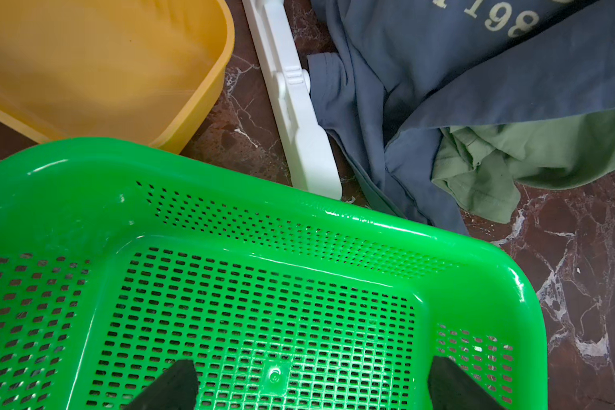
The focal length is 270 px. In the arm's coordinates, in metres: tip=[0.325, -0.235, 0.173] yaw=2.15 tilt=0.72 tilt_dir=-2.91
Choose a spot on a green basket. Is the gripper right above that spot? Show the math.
Green basket: pixel (118, 257)
Spot straight below the gripper: (263, 316)
Gap right in the image ≈ -0.117 m
Gap up in the image ≈ 0.047 m
Image right, in the arm's axes = (cos(yaw), sin(yaw)) = (cos(2.15), sin(2.15)) = (-0.547, 0.837)
Image up, in the arm's axes = (-sin(yaw), cos(yaw)) = (-0.837, -0.547)
Move = gap right × image right + gap up × image up = -0.117 × (-0.547, 0.837) + 0.047 × (-0.837, -0.547) = (0.025, -0.124) m
Target = tip + move = (0.325, -0.235) + (0.025, -0.124) = (0.350, -0.359) m
Length of the move = √(0.025² + (-0.124)²) = 0.126 m
Lined up (within 0.02 m)? 0.126 ≥ 0.02, so no
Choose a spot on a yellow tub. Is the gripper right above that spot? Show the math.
Yellow tub: pixel (72, 59)
Spot straight below the gripper: (263, 316)
Gap right in the image ≈ -0.169 m
Gap up in the image ≈ 0.206 m
Image right, in the arm's axes = (cos(yaw), sin(yaw)) = (cos(2.15), sin(2.15)) = (-0.547, 0.837)
Image up, in the arm's axes = (-sin(yaw), cos(yaw)) = (-0.837, -0.547)
Move = gap right × image right + gap up × image up = -0.169 × (-0.547, 0.837) + 0.206 × (-0.837, -0.547) = (-0.080, -0.254) m
Target = tip + move = (0.325, -0.235) + (-0.080, -0.254) = (0.245, -0.489) m
Length of the move = √((-0.080)² + (-0.254)²) = 0.266 m
Lined up (within 0.02 m)? 0.266 ≥ 0.02, so no
